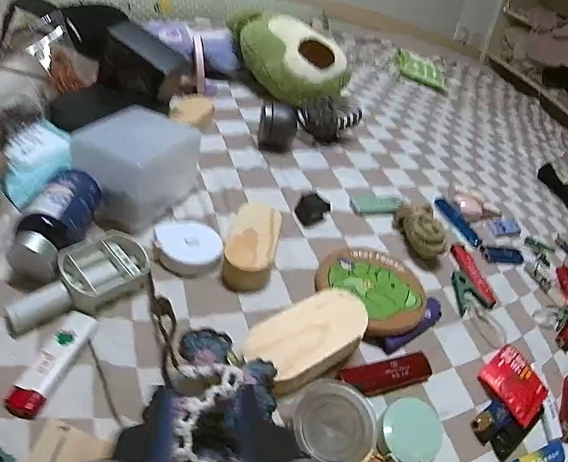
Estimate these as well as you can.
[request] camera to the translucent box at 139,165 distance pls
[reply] 272mm.
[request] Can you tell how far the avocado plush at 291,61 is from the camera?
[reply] 518mm.
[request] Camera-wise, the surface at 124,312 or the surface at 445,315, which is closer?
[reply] The surface at 124,312.
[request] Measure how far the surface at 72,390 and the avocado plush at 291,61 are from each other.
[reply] 502mm.
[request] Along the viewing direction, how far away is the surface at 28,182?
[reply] 290mm.
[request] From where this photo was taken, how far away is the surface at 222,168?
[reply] 408mm.
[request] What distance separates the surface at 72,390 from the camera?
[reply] 181mm.
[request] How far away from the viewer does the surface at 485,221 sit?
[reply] 464mm.
